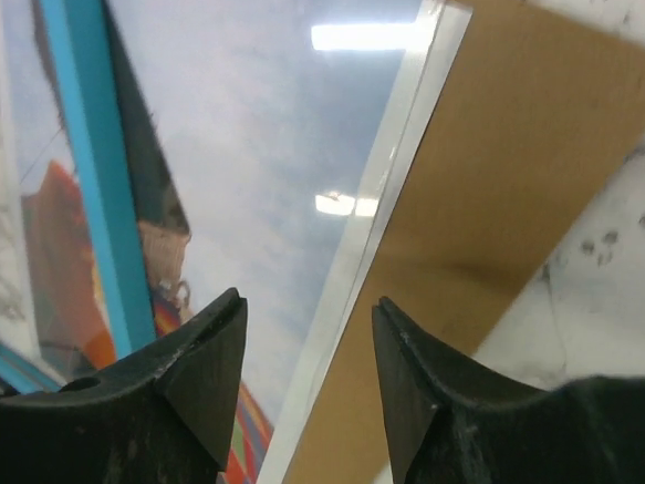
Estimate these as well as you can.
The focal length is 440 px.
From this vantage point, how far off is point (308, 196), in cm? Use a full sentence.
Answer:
The depth of point (308, 196) is 19.5 centimetres.
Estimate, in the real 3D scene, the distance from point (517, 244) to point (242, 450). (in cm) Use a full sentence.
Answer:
Measured point to point, point (517, 244) and point (242, 450) are 23.2 centimetres apart.
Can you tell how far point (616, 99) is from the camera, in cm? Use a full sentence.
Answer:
The camera sees point (616, 99) at a depth of 12.6 centimetres.
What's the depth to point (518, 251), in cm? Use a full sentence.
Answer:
Along the camera's viewing axis, point (518, 251) is 15.5 centimetres out.
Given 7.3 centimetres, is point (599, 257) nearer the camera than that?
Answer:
No.
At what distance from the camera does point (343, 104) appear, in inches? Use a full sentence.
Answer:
The z-distance from the camera to point (343, 104) is 6.8 inches.
